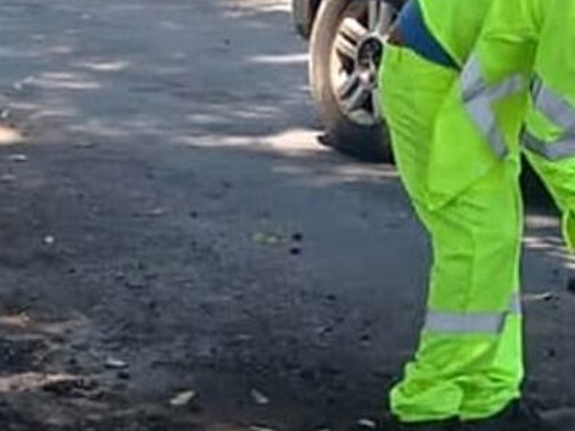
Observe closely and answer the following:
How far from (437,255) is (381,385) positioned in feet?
2.35

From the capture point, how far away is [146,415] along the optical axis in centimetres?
552

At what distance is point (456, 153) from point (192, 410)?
40.9 inches

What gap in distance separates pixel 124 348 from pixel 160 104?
13.0ft

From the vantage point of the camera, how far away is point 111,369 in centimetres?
590

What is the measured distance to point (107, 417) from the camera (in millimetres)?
5497

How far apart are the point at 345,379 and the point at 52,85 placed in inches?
191

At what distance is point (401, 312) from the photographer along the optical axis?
21.5 feet

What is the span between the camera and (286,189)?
8228 mm

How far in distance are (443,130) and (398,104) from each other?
0.67 feet

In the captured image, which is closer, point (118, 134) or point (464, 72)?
point (464, 72)

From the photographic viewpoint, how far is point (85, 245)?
7.25 m

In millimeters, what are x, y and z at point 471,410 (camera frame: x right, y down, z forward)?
(444, 468, 5233)

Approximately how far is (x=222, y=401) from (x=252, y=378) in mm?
220

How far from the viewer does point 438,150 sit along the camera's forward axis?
5.09 meters

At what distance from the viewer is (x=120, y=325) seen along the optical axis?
6331 millimetres

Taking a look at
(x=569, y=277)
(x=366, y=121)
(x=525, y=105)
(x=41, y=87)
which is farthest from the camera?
(x=41, y=87)

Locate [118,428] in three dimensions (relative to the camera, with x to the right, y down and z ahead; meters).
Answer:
(-0.42, 0.53, 5.41)

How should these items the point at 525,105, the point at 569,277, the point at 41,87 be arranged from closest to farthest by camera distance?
the point at 525,105
the point at 569,277
the point at 41,87

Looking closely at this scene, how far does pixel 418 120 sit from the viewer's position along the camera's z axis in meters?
5.23

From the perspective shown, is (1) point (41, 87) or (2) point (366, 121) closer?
(2) point (366, 121)

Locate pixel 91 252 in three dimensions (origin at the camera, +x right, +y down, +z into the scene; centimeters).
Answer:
(-65, 12, 716)

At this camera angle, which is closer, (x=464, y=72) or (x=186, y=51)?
(x=464, y=72)
